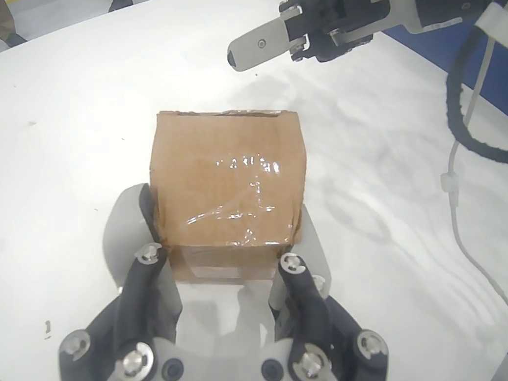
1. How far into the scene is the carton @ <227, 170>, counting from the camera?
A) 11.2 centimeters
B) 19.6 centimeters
A)
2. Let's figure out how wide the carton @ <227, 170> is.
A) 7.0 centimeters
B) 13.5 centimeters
A)
